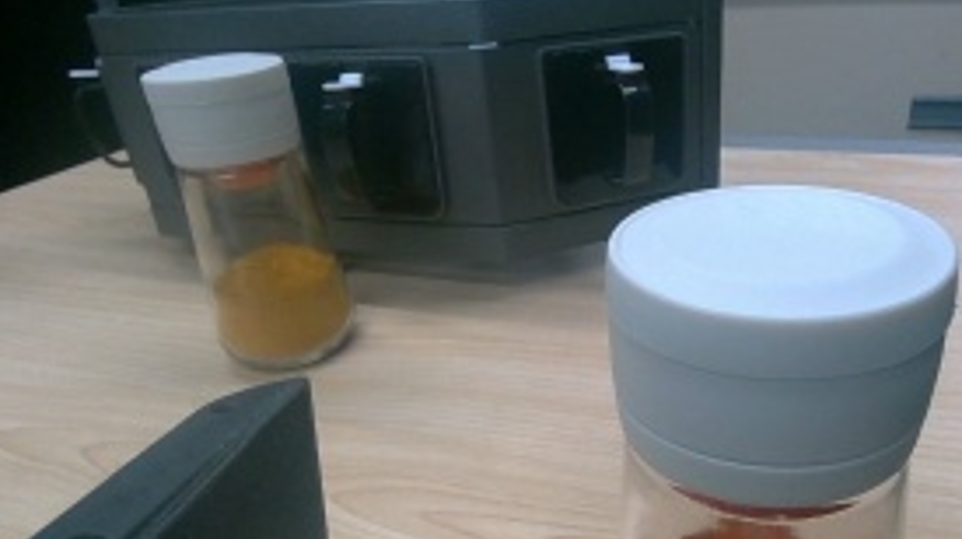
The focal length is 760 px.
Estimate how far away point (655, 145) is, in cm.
48.4
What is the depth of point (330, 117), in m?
0.430
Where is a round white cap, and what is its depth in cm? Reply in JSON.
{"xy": [778, 281], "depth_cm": 13.4}
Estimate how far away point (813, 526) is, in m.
0.150
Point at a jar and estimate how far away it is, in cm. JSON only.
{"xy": [222, 103], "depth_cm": 35.5}
